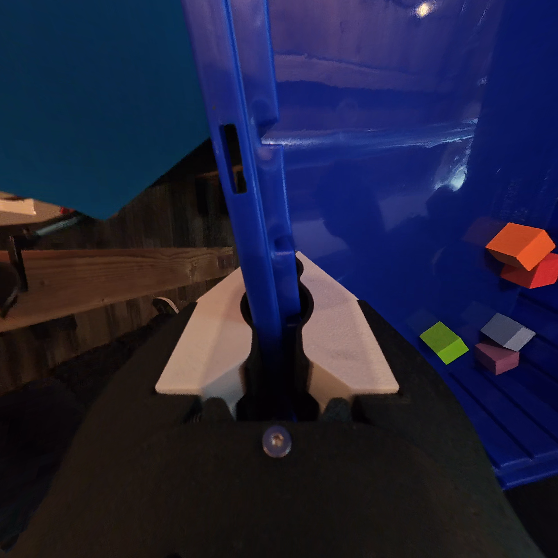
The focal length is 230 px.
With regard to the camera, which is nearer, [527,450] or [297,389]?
[297,389]

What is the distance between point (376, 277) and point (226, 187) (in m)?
0.171

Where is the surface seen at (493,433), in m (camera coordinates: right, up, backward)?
(0.198, -0.143, -0.216)

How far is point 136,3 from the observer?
0.178 metres

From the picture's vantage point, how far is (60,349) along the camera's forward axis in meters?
2.195

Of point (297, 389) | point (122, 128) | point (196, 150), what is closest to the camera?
point (297, 389)

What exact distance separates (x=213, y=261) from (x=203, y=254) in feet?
0.337

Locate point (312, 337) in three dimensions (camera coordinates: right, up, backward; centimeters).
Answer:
(1.1, -2.0, -7.8)

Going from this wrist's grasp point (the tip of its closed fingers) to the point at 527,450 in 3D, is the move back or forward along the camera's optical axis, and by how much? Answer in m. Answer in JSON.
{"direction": "forward", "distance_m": 0.049}

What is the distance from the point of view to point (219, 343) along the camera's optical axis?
0.250 ft

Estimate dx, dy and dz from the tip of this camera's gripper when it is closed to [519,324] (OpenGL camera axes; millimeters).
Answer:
(224, -58, -67)

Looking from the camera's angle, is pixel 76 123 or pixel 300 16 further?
pixel 76 123

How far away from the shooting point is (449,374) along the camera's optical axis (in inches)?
10.39

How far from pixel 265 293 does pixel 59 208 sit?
4.080 feet

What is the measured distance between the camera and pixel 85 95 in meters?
0.224

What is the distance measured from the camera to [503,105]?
0.513ft

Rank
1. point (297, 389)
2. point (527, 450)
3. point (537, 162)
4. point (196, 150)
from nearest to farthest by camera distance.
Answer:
1. point (297, 389)
2. point (537, 162)
3. point (527, 450)
4. point (196, 150)

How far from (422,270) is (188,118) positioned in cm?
33.9

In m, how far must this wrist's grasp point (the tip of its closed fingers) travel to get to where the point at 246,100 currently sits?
0.099

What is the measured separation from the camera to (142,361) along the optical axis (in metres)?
0.070

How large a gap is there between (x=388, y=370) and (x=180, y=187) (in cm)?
184.6

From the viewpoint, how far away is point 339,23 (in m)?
0.126

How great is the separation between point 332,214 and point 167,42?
8.90 inches

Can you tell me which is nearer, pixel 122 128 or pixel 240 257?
pixel 240 257

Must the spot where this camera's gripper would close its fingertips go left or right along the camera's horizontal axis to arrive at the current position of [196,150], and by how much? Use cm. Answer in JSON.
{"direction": "left", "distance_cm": 13.3}

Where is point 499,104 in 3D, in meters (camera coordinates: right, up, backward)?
(0.147, 0.116, -0.156)

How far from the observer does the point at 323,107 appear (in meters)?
0.141
